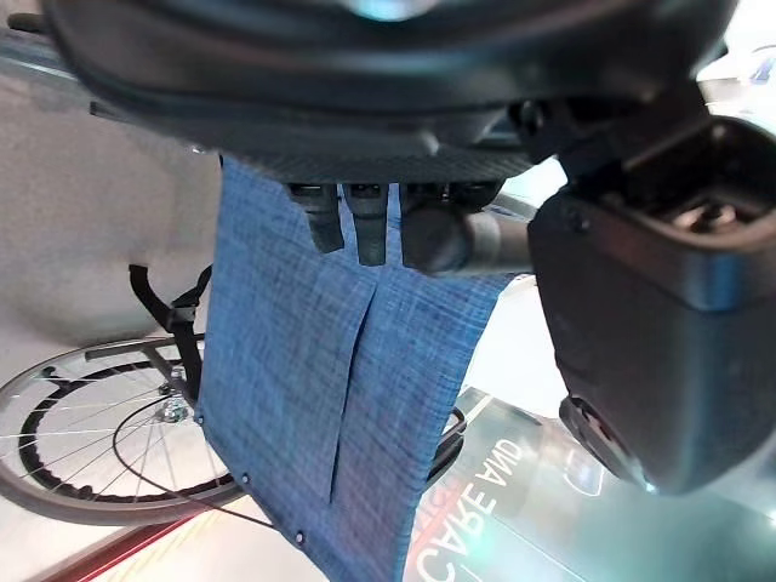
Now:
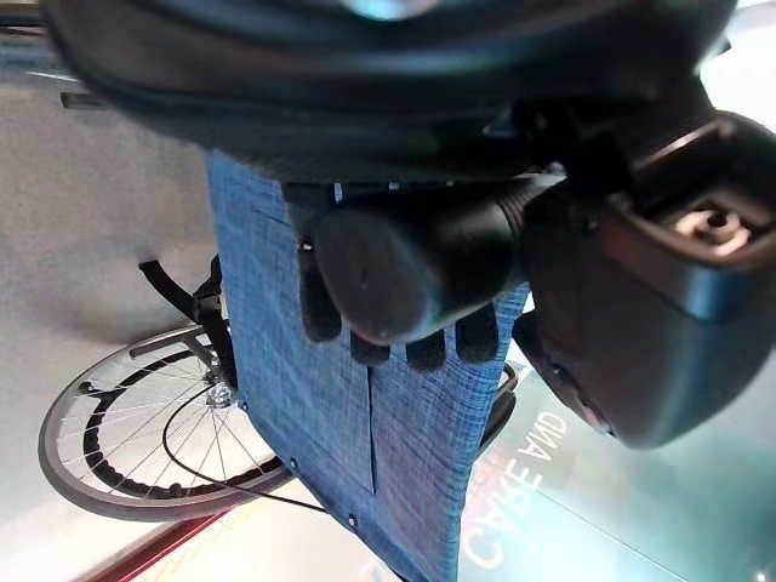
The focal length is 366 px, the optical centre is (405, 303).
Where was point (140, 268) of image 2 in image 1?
[129, 271]
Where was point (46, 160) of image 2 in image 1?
[58, 164]
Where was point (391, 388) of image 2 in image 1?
[368, 390]
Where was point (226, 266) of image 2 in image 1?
[219, 276]
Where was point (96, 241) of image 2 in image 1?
[92, 242]
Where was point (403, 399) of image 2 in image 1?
[379, 399]
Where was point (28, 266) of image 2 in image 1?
[24, 260]
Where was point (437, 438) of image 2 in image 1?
[406, 432]
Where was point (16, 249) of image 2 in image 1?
[16, 242]
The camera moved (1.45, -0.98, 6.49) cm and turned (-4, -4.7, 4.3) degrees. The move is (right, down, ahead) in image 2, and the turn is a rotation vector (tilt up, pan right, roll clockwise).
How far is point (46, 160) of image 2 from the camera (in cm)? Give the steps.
Match in image 1: (58, 164)
Lens distortion: small
With the camera's turn undone = (58, 164) rotated by (4, 4.7, -4.3) degrees = (94, 170)
Shift in x = 94 − 46 = 48 px
Pixels from centre = 94 − 405 = -311 px
Depth = (focal length × move right − pixels from centre × move ahead) / shift = (366 × 1.45 − (-311) × 6.49) / 48 = (530.7 − (-2018.39)) / 48 = 2549.09 / 48 = 53.1 cm
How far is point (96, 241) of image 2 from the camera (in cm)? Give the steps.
Match in image 1: (92, 242)
Lens distortion: small
With the camera's turn undone = (92, 242) rotated by (4, 4.7, -4.3) degrees = (133, 242)
Shift in x = 133 − 96 = 37 px
Pixels from centre = 133 − 405 = -272 px
Depth = (focal length × move right − pixels from centre × move ahead) / shift = (366 × 1.45 − (-272) × 6.49) / 37 = (530.7 − (-1765.28)) / 37 = 2295.98 / 37 = 62.1 cm
